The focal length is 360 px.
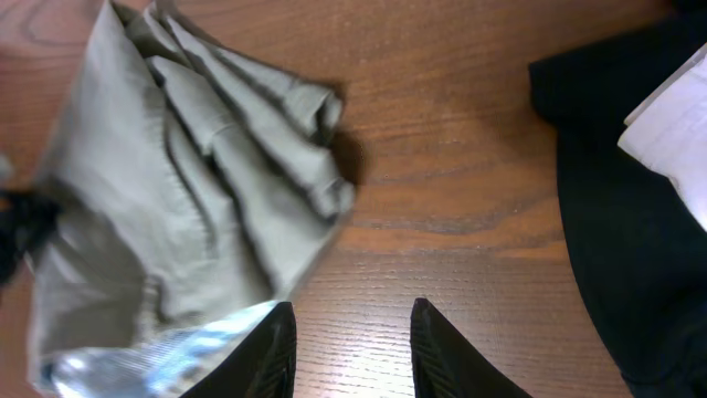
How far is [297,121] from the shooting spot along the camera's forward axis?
26.0 cm

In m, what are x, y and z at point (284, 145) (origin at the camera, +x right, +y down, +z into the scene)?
(-0.047, -0.038, 0.259)

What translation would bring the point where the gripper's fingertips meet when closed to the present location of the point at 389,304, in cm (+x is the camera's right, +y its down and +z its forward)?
(2.6, 3.5, 13.9)

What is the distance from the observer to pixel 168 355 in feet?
0.965

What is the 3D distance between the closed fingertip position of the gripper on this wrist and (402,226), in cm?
14.4

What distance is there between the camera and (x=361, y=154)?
247mm

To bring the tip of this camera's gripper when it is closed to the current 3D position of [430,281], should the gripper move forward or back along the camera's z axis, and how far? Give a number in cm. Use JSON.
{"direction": "forward", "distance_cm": 13.0}

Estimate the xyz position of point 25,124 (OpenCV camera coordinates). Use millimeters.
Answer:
(-366, -83, 401)

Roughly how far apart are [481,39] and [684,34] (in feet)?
0.314

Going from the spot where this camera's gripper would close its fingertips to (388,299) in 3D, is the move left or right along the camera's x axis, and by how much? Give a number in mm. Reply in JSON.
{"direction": "right", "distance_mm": 25}

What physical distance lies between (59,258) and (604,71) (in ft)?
1.507

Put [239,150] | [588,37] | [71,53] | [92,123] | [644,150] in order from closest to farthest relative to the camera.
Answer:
1. [644,150]
2. [588,37]
3. [239,150]
4. [92,123]
5. [71,53]

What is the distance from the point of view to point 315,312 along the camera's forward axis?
0.253 meters

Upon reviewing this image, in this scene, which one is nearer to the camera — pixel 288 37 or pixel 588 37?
pixel 588 37

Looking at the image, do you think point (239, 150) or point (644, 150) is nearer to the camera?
point (644, 150)

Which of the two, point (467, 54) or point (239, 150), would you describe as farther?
point (239, 150)

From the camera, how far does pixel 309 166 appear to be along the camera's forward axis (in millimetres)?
251

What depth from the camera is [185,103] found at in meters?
0.297

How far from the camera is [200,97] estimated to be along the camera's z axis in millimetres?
291

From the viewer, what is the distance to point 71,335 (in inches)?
12.79

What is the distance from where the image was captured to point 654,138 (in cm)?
16.9

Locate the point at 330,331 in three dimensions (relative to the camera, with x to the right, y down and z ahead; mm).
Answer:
(-13, 93, 248)

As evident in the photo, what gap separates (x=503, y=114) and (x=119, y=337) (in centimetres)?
35.4

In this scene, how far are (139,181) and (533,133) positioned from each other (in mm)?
314

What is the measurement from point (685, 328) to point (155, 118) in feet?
1.237

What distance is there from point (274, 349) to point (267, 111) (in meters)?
0.222

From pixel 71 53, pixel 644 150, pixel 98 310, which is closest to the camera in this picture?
pixel 644 150
